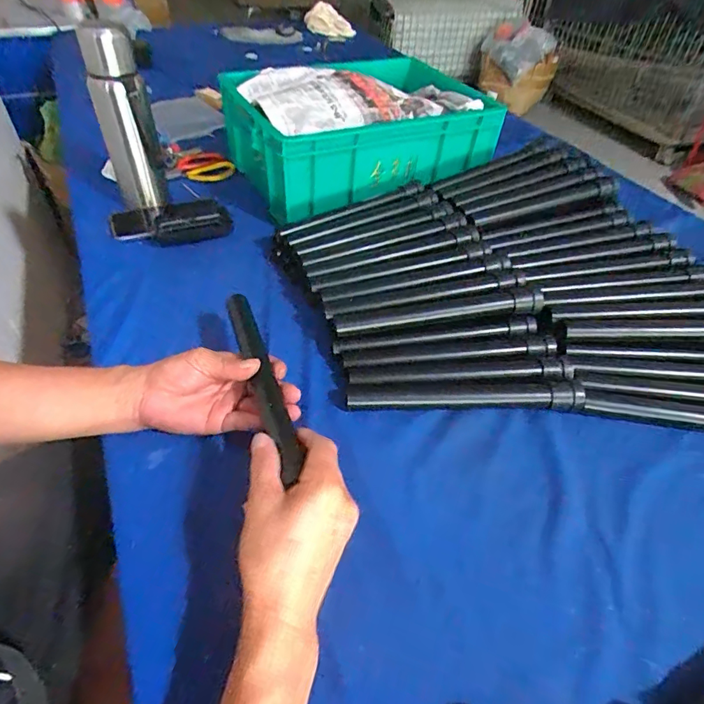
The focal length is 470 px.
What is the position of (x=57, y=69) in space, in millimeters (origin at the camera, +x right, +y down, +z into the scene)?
(-826, -792, 1304)

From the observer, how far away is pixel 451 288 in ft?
1.859

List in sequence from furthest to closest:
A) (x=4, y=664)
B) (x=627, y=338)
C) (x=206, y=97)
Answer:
1. (x=206, y=97)
2. (x=627, y=338)
3. (x=4, y=664)

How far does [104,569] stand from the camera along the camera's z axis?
46.9 centimetres

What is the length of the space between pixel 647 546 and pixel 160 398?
18.02 inches

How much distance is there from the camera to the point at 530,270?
60.5 centimetres

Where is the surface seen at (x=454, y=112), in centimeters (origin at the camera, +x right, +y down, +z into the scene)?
(15.9, -36.9, 71.7)

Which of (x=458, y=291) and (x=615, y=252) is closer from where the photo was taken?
(x=458, y=291)

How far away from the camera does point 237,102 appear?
0.710m

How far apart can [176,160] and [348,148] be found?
1.203ft

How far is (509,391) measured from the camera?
0.490m

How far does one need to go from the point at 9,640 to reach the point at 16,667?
0.078 ft

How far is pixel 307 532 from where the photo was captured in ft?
1.016

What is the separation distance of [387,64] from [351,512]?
0.898 m

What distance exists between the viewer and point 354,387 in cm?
49.7

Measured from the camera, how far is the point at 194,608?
0.377m

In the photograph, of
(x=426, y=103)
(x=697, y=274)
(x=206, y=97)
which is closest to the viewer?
(x=697, y=274)

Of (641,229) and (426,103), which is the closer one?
(641,229)

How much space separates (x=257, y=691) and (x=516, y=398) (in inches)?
13.76

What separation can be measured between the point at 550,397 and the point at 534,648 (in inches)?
9.24

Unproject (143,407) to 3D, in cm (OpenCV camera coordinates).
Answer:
(-19.5, 5.1, 43.4)

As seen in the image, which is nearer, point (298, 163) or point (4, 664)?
point (4, 664)

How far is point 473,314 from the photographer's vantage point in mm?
544
